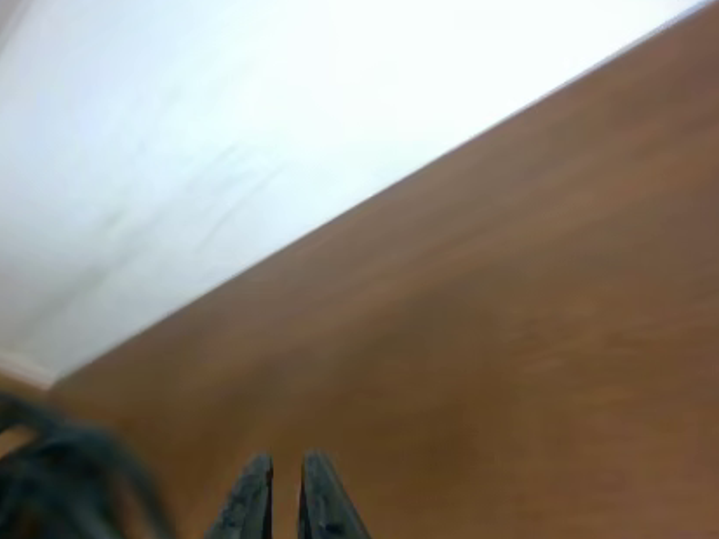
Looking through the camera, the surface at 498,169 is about 521 millimetres away.
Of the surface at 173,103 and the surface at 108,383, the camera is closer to the surface at 173,103.
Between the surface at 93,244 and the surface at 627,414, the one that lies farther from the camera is the surface at 93,244.
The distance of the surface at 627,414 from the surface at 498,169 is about 245 millimetres.
